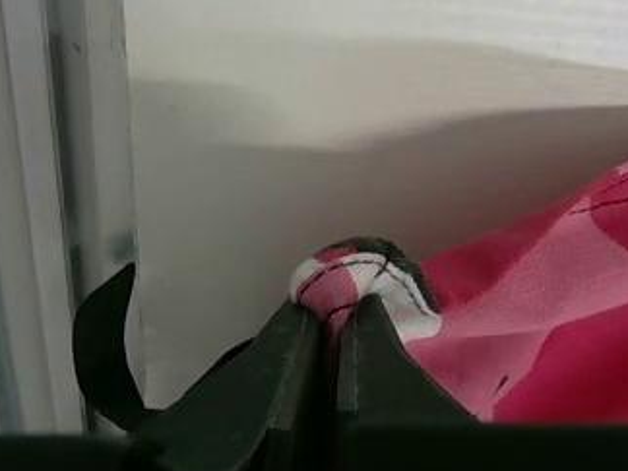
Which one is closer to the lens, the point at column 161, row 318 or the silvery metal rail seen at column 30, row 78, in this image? silvery metal rail seen at column 30, row 78
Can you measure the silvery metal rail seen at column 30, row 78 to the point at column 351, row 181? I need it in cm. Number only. 8.6
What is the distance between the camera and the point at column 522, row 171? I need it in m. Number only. 0.203
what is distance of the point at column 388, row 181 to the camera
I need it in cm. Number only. 20.2
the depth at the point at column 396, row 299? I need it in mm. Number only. 143
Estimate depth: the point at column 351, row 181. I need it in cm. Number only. 20.1
